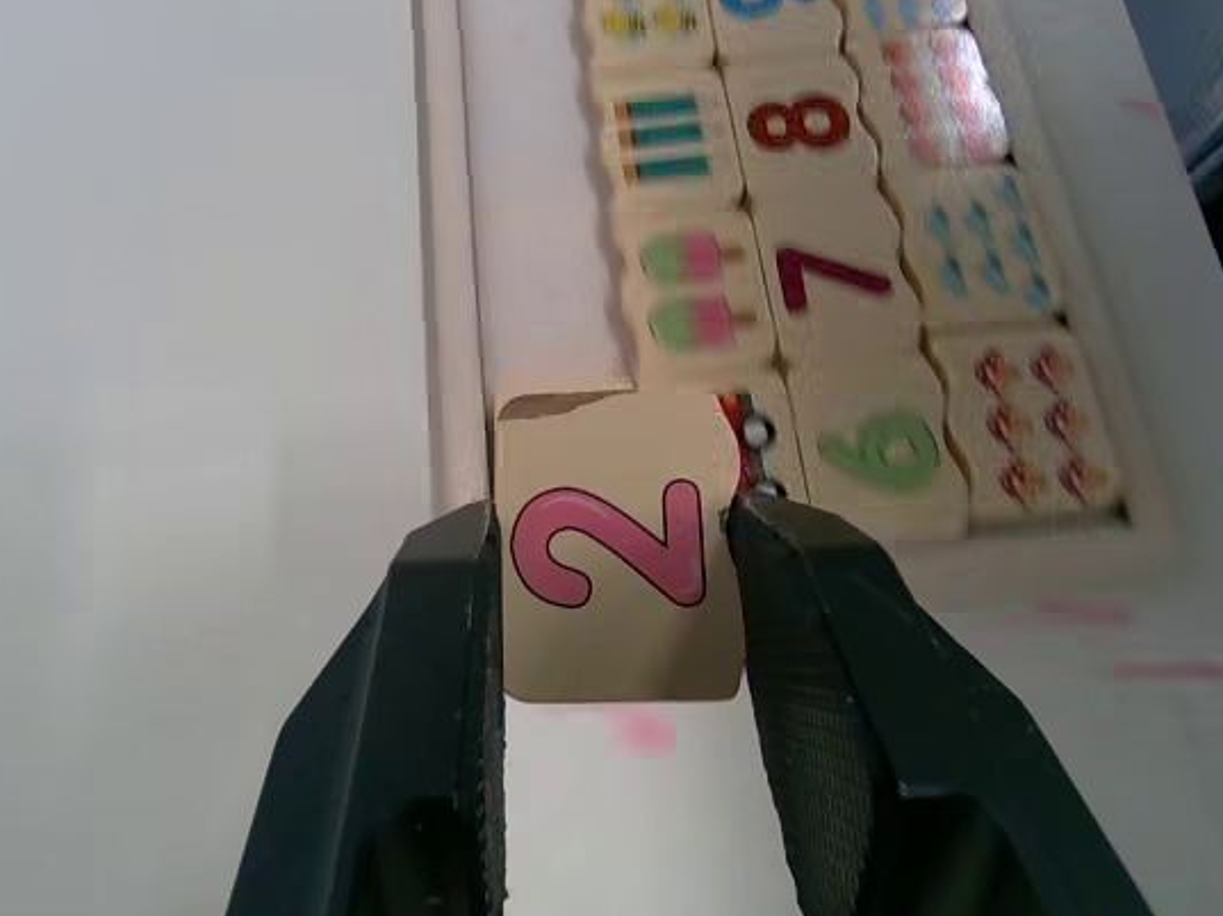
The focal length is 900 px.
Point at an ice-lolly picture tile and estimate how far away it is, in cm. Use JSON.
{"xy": [1023, 413], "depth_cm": 16.5}
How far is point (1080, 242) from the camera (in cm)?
17.9
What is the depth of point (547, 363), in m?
0.176
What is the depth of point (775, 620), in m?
0.084
